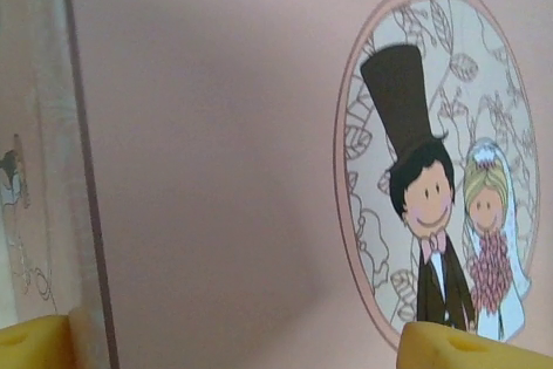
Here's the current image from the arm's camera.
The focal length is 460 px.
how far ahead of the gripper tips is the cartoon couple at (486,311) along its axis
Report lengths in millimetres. Close to 47 mm.
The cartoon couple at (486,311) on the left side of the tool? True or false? False
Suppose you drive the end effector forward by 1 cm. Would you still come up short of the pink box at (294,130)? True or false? True
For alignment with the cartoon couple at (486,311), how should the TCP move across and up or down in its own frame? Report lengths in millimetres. It's 82 mm to the right and 35 mm down.
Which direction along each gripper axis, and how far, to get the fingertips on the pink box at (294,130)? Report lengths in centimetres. The TCP reaches the pink box at (294,130) after a tool-frame translation of 1.3 cm to the right, 3.4 cm up and 3.2 cm forward.
